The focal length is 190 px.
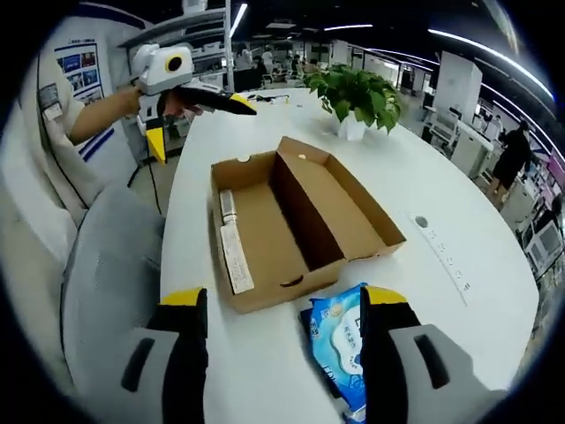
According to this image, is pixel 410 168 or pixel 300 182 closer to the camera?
pixel 300 182

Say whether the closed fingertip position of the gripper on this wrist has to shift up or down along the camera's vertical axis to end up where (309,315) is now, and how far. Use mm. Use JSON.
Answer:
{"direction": "down", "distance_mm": 104}

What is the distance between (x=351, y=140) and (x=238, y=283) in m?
0.658

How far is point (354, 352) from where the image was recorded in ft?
0.566

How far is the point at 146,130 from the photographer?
15.9cm

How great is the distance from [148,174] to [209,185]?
6.893ft

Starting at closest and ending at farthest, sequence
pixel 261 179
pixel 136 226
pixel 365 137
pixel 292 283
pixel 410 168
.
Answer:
1. pixel 292 283
2. pixel 136 226
3. pixel 261 179
4. pixel 410 168
5. pixel 365 137

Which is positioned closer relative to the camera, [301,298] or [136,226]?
[301,298]

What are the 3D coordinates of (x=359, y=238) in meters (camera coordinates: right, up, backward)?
(0.126, -0.048, -0.287)

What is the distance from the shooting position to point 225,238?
10.74 inches

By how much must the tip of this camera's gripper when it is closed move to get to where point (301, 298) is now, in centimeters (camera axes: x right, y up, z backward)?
(1.8, -8.5, -14.1)

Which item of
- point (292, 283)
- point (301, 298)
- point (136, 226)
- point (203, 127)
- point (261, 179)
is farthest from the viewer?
point (203, 127)

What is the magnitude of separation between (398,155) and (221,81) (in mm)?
2133

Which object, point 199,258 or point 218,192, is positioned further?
point 218,192

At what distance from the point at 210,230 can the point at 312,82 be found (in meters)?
0.614

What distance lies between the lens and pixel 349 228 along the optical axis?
0.294 m

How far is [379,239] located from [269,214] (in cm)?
23.2

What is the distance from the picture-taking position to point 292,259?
31.7 cm

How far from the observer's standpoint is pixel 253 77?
224.2 cm

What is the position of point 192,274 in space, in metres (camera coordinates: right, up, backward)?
(-0.165, -0.118, -0.293)

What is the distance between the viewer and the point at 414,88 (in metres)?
3.613

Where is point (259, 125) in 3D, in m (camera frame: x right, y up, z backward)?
(-0.107, 0.368, -0.764)

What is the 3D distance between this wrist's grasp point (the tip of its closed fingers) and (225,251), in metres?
0.159

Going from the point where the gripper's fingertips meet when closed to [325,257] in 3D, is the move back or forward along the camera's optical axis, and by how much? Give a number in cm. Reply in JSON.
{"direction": "forward", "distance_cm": 14.3}

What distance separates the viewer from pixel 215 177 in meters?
0.395

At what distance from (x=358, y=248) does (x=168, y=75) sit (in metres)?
0.373

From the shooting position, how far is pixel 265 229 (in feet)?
1.197
